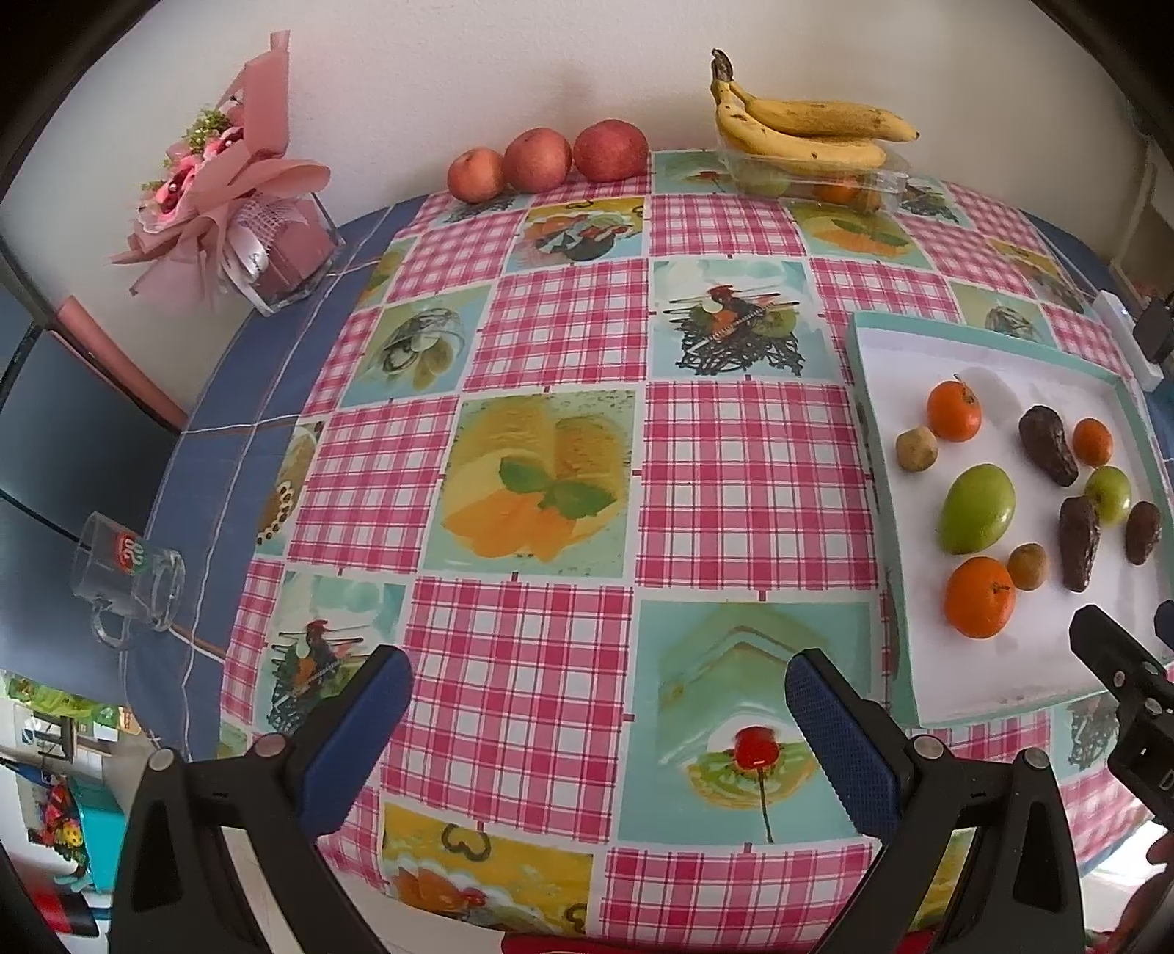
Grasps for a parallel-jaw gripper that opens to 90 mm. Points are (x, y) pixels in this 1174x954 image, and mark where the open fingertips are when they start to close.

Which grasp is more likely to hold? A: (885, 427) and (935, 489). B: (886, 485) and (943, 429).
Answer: A

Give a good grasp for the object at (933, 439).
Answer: [[898, 423], [929, 492]]

